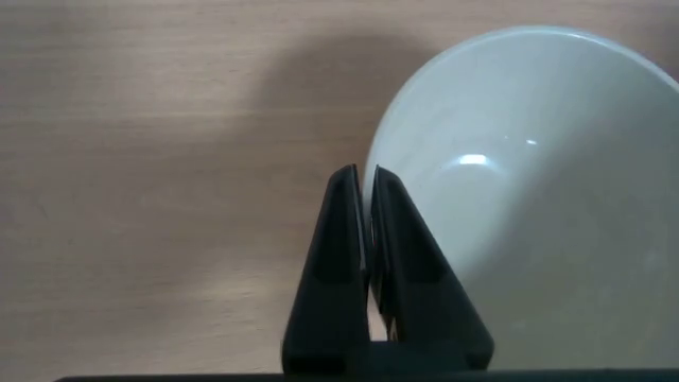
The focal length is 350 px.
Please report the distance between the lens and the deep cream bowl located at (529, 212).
About 17.1 cm
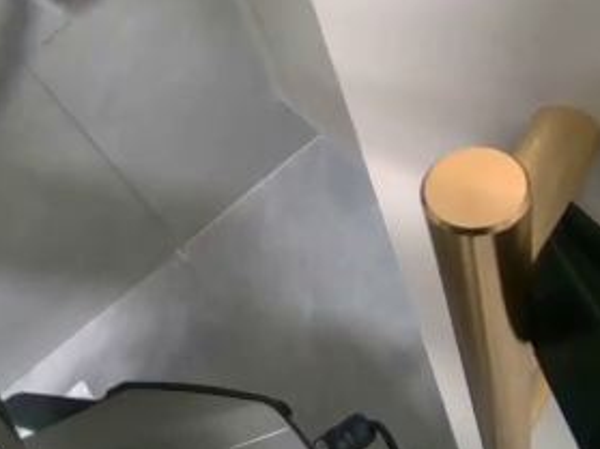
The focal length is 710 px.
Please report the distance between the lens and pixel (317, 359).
About 85.5 cm
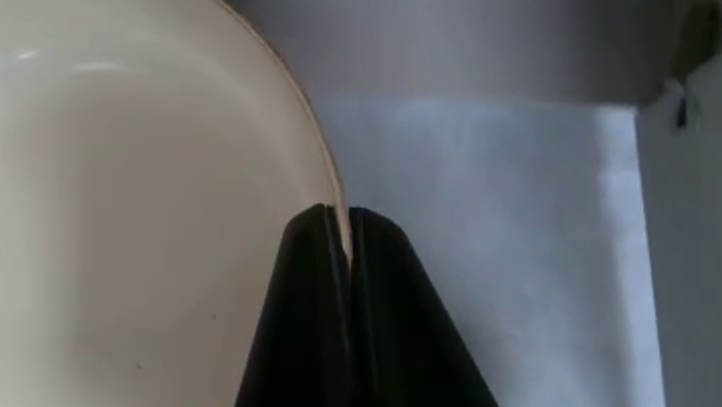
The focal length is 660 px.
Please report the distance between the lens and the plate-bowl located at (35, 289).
About 18.3 cm
